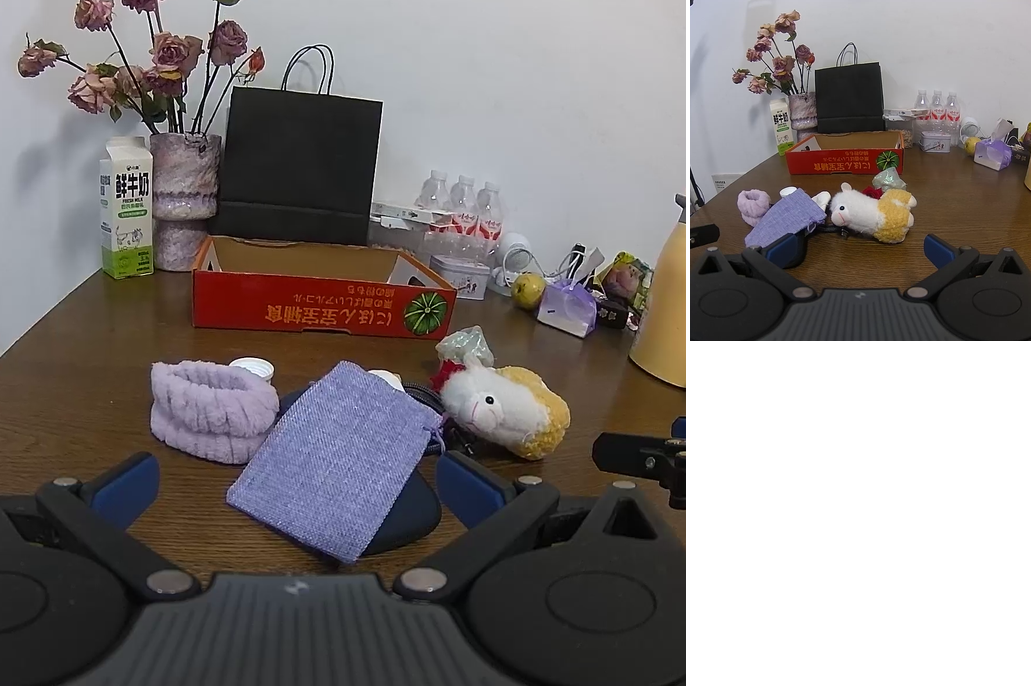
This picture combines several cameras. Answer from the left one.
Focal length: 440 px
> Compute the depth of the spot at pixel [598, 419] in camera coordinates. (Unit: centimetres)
42.6 cm
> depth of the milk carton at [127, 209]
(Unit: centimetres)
60.1 cm
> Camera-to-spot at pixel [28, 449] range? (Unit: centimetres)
25.2 cm
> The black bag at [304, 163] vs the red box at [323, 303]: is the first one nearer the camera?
no
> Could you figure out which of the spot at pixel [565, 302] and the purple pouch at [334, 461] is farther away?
the spot at pixel [565, 302]
